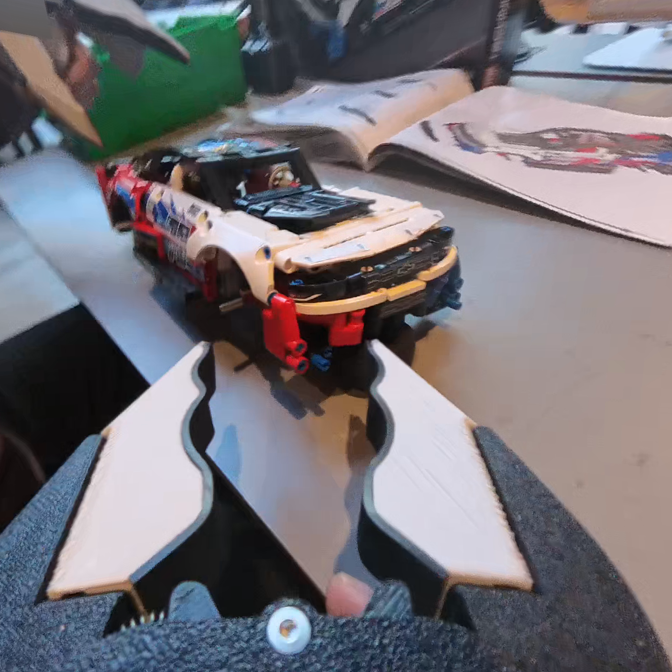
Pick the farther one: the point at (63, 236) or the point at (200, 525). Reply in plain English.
Of the two, the point at (63, 236) and the point at (200, 525), the farther is the point at (63, 236).
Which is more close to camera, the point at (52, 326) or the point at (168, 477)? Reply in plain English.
Comparing how far the point at (52, 326) and the point at (168, 477) are from the camera, the nearer is the point at (168, 477).
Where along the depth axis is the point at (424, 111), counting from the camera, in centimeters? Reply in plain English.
The estimated depth of the point at (424, 111) from the camera is 45.9 cm.
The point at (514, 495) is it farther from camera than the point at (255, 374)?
Nope.
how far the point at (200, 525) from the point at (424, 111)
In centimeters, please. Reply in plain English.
Straight-line distance, the point at (200, 525) to the point at (424, 111): 49.1 cm.
